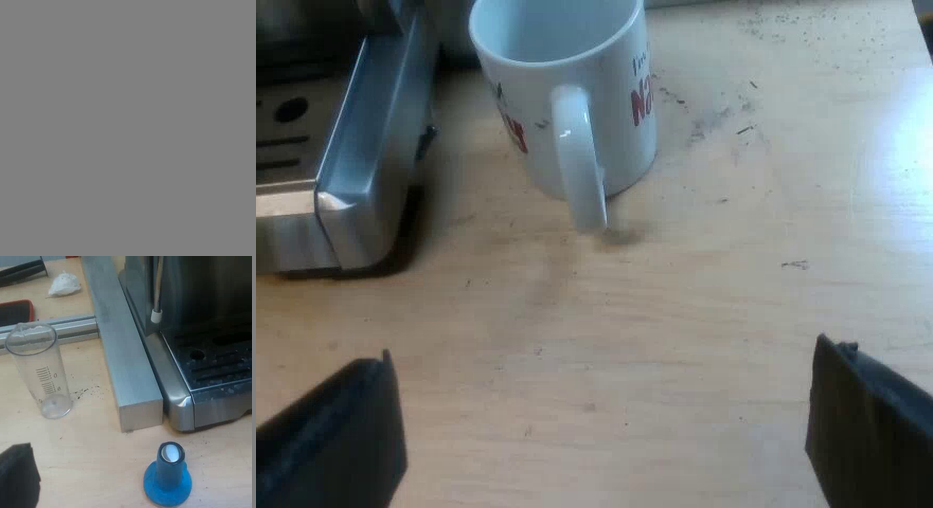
depth check: the blue tamper at 168,476 vs the tabletop at 87,460, which is farther
tabletop
Quick one: depth of the metal rail at 123,361? (in centimeters) Just the number.
39.3
Compute the depth of point 195,415 in camera coordinates. (in centimeters) Just the number.
35.1
Report the depth value at the espresso machine at 238,356. (in centimeters) Just the number.
38.2
Depth check: which is nearer the camera, point 109,345 or point 19,353?
point 19,353
